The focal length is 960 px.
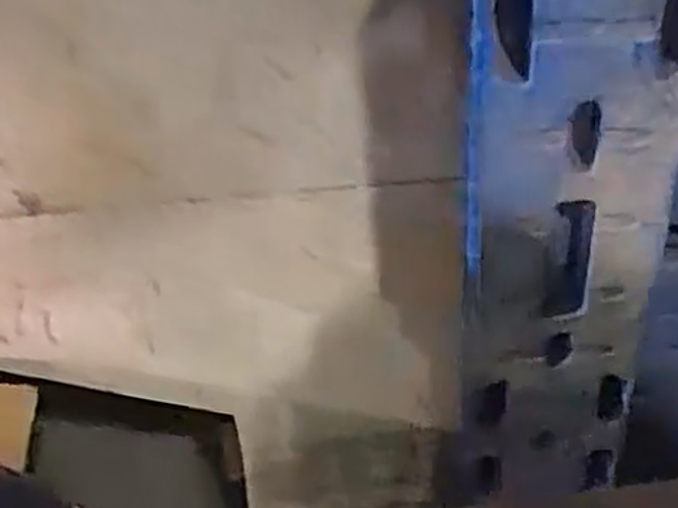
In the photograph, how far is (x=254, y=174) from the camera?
2.880 feet

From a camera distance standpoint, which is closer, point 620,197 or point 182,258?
point 620,197

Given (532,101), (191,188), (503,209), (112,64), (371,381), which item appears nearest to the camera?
(532,101)

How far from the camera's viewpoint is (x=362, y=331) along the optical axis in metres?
1.05

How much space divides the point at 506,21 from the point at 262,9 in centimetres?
24.3

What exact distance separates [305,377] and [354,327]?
92mm

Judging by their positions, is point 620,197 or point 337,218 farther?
point 337,218

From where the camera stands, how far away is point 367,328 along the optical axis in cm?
105.0

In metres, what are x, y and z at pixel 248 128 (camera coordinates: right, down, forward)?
(-0.077, -0.109, 0.846)

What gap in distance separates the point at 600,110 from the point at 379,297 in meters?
0.44

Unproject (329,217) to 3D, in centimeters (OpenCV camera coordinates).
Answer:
(-0.8, -3.6, 93.2)

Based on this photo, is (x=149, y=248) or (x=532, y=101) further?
(x=149, y=248)

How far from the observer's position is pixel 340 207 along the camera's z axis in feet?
3.04

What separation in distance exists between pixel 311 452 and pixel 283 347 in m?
0.20

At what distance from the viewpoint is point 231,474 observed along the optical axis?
56.18 inches

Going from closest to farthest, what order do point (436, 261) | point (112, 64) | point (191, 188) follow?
point (112, 64)
point (191, 188)
point (436, 261)

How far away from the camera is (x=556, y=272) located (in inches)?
28.99

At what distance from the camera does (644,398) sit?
105.2 centimetres

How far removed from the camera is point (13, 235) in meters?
0.90

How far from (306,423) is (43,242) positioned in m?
0.39

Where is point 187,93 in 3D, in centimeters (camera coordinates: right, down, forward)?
(-12.5, -13.4, 81.8)

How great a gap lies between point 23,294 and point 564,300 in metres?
0.51

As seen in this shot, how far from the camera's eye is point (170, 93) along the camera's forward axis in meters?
0.82
